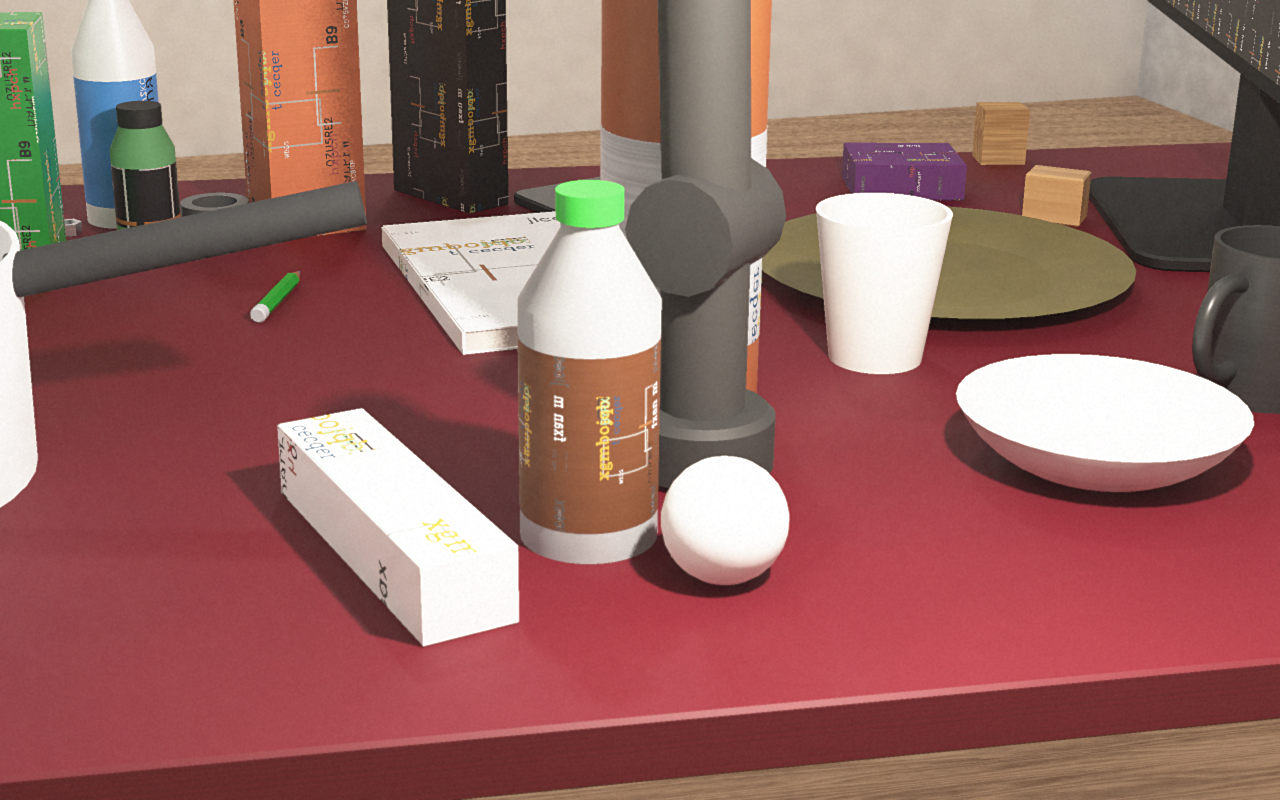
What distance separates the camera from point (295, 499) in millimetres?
892

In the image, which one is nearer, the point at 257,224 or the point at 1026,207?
the point at 257,224

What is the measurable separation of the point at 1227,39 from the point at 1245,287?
413mm

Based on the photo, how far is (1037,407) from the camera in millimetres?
998

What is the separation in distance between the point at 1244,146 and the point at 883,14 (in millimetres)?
3727

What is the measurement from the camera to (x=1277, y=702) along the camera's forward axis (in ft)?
2.554

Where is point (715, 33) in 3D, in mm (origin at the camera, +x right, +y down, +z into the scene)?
(34, -167, 846)

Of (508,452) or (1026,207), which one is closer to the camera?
(508,452)

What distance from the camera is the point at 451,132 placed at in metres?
1.369

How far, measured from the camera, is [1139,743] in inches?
82.41

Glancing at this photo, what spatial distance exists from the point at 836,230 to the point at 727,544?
1.005 ft

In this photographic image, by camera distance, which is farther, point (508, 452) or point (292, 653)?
point (508, 452)

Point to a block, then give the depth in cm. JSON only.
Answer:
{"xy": [1057, 195], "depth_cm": 136.4}

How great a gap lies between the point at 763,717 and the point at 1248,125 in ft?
2.561

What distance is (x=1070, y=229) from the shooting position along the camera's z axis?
130.8cm

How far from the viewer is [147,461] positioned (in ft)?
3.103

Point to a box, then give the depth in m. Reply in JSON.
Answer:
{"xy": [399, 526], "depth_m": 0.792}

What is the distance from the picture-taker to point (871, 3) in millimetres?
4937

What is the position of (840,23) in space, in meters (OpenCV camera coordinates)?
(0.533, -1.001, 4.929)
